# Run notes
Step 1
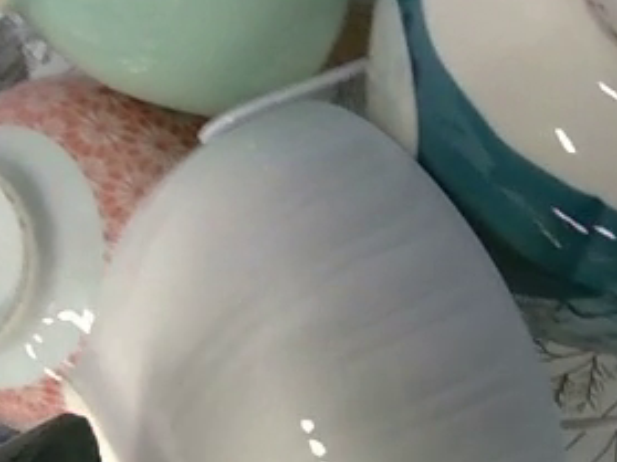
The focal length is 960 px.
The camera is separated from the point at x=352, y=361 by 15.6 cm.
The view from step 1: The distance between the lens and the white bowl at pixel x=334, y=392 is 15.5 cm.
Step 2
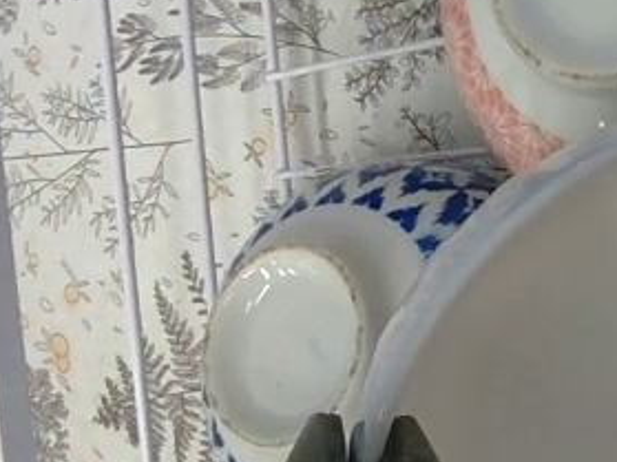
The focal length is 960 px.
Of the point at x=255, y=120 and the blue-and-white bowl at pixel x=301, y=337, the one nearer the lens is the blue-and-white bowl at pixel x=301, y=337.
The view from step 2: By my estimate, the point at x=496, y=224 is 14.0 cm from the camera.
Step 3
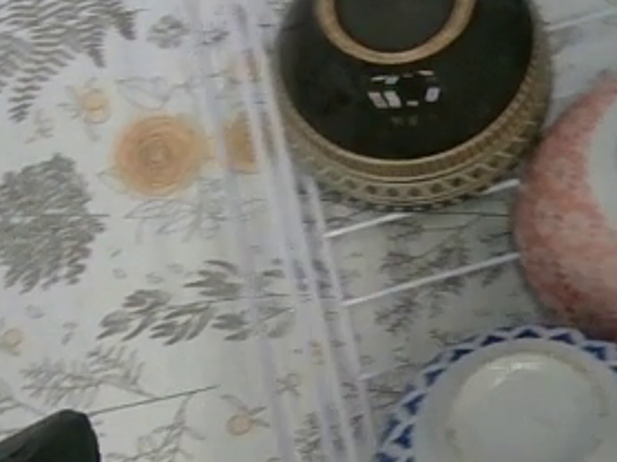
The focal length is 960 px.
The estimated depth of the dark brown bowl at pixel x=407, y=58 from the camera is 32.7 cm.
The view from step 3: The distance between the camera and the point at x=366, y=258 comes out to 39.7 cm.
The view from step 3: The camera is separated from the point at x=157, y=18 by 45.9 cm.
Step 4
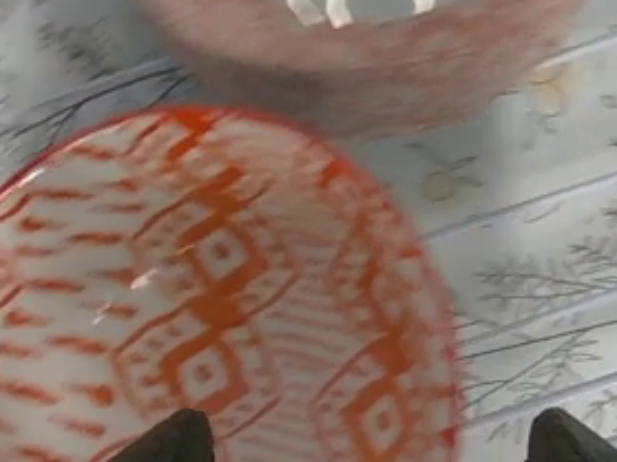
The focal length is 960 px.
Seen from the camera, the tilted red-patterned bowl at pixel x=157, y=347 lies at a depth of 19.0 cm.
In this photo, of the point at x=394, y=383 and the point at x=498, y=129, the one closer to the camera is the point at x=394, y=383.
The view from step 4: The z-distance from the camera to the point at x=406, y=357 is 18.6 cm.
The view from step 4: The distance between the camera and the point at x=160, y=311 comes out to 19.1 cm.
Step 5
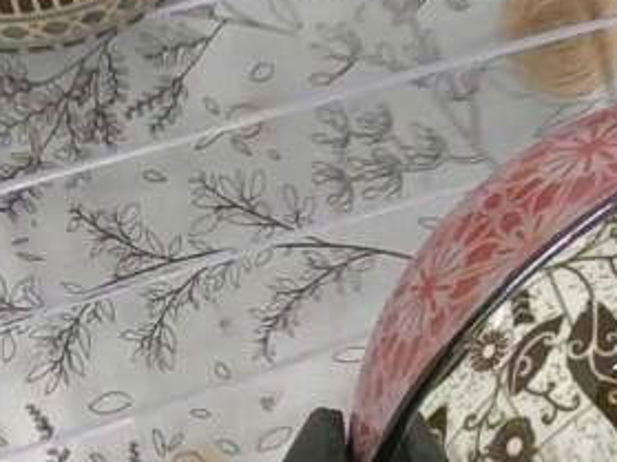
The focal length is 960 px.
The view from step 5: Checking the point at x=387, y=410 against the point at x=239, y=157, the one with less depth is the point at x=387, y=410.
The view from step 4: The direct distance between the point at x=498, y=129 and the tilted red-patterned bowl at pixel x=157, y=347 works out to 11.8 cm.
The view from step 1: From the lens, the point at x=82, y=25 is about 21.4 cm away.
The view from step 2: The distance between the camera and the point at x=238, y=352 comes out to 22.2 cm.
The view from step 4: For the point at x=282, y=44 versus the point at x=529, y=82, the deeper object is the point at x=529, y=82.
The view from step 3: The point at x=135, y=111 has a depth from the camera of 44.2 cm.
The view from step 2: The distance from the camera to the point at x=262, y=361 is 21.8 cm.
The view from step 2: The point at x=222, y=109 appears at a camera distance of 34.1 cm.
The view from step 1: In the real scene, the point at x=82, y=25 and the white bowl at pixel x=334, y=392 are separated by 10.6 cm, point to point.
